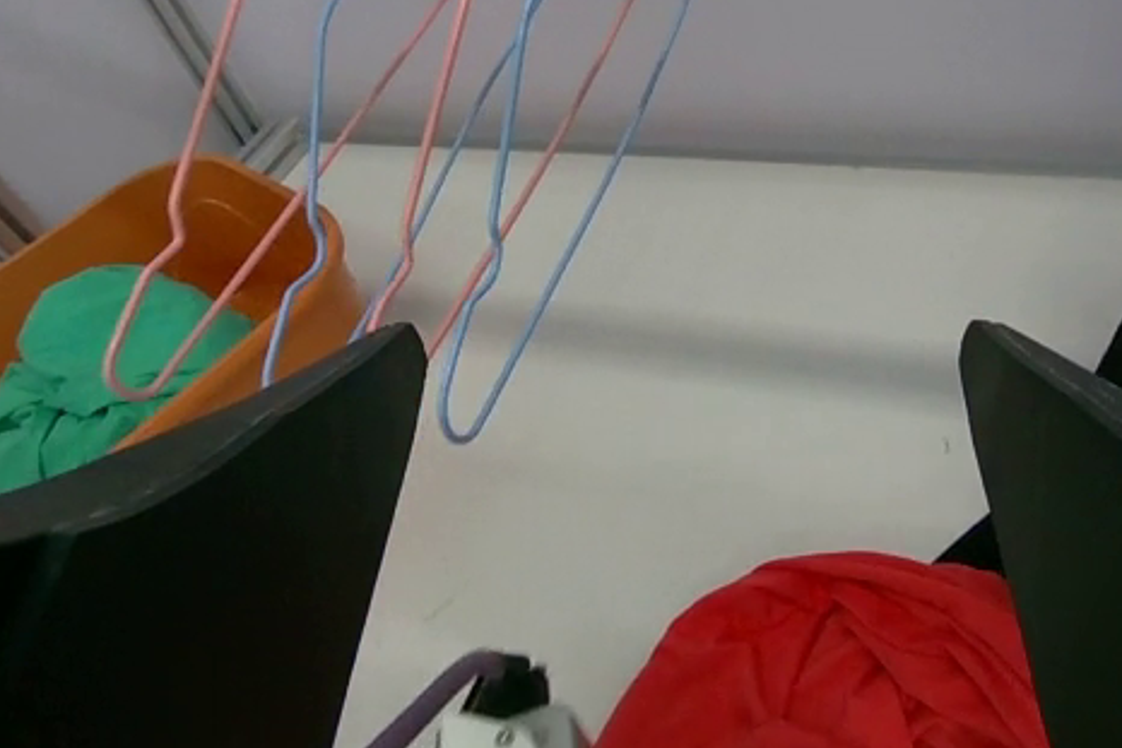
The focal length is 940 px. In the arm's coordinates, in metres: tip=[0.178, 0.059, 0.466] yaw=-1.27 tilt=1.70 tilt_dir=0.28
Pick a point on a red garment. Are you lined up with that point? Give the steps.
Red garment: pixel (851, 674)
Going straight down, the gripper lands: below the image
Error right in the image ≈ 0.009 m
Error up in the image ≈ 0.117 m
Image right, in the arm's axes = (cos(yaw), sin(yaw)) = (cos(-1.27), sin(-1.27)) = (0.296, -0.955)
Image up, in the arm's axes = (-sin(yaw), cos(yaw)) = (0.955, 0.296)
Move = error right × image right + error up × image up = 0.009 × (0.296, -0.955) + 0.117 × (0.955, 0.296) = (0.114, 0.026) m
Goal = tip + move = (0.178, 0.059) + (0.114, 0.026) = (0.292, 0.085) m
Distance to move = √(0.114² + 0.026²) = 0.117 m
Lined up (within 0.02 m)? 0.117 ≥ 0.02, so no
